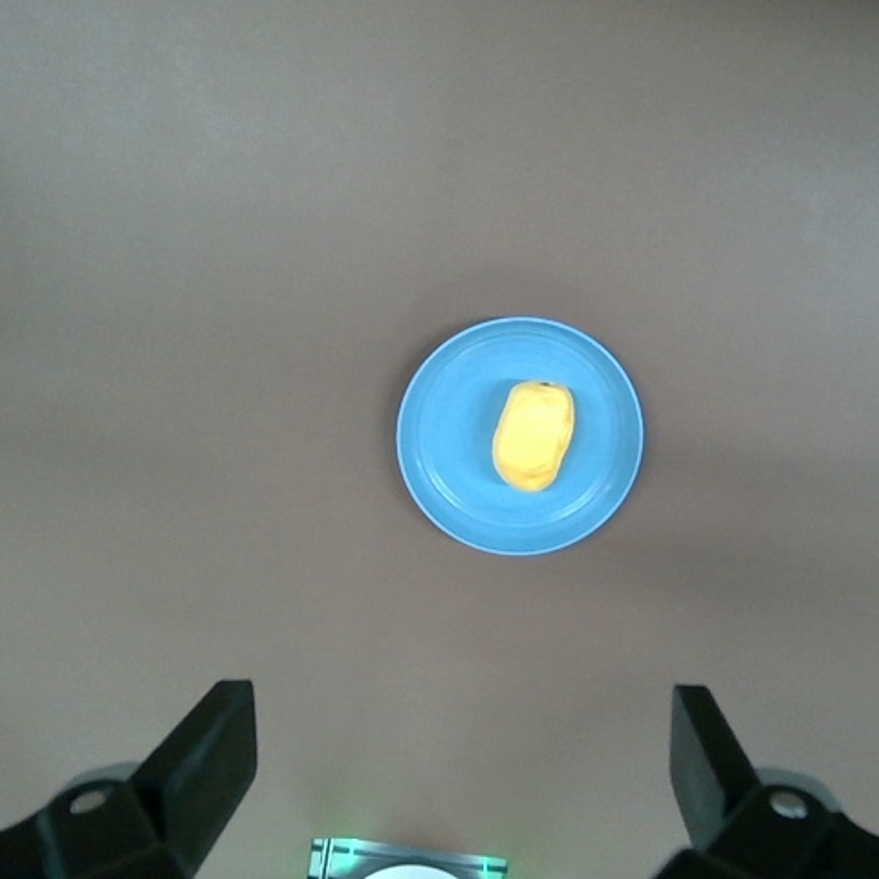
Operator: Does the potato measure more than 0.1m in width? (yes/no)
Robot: no
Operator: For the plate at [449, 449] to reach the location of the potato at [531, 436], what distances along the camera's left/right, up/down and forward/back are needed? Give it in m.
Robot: 0.067m to the right / 0.010m up / 0.040m back
